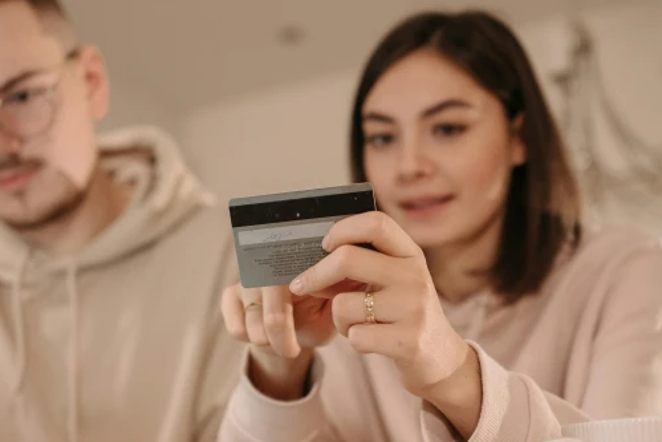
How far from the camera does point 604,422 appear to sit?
48cm

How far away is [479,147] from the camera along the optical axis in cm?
102

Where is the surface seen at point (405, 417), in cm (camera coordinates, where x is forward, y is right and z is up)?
(95, 8, -21)

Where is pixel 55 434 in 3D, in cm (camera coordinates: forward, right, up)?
(109, -35, -27)

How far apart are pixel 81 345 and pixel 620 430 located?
85cm

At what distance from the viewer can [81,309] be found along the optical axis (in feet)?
3.93

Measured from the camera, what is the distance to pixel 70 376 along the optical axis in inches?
44.4

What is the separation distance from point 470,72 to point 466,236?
20 cm

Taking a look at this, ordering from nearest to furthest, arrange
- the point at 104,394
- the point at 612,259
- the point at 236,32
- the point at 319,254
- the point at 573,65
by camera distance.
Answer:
1. the point at 319,254
2. the point at 612,259
3. the point at 104,394
4. the point at 573,65
5. the point at 236,32

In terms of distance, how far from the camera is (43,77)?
3.70ft

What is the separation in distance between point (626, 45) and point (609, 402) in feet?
10.1

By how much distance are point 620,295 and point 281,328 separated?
1.31 ft

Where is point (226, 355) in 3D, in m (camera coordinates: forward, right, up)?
(1.12, -0.13, -0.17)

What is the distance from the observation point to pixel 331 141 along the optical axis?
13.1ft

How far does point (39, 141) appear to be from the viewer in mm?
1111

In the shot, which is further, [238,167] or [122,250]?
[238,167]

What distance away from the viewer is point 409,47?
3.55 ft

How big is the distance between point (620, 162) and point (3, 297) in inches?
112

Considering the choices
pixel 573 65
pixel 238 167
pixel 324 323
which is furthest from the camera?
pixel 238 167

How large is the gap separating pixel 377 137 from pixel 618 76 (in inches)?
110

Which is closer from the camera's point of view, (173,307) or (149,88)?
(173,307)

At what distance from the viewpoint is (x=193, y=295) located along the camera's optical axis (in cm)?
118
